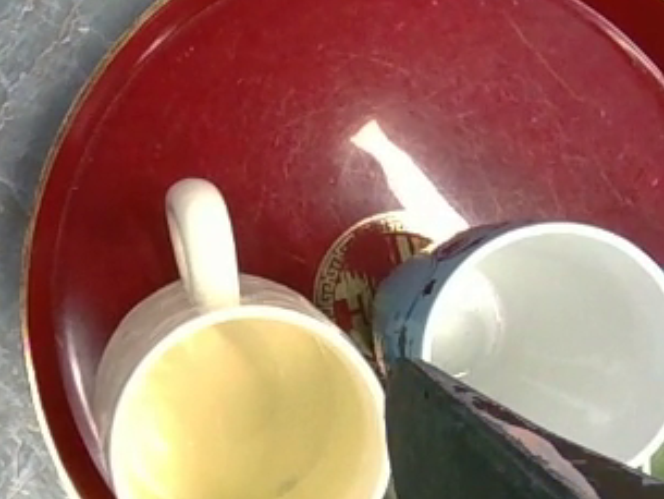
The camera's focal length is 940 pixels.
- Please report the distance between the lens and the spot at pixel (207, 426). (Unit: metres) Round it. Answer in a sentence.
- The estimated depth of the spot at pixel (207, 426) from the camera is 0.38 m.
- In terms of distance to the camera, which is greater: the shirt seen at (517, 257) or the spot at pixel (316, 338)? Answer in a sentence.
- No shirt in view, so I can't say.
- Locate a cream cup with one point.
- (247, 439)
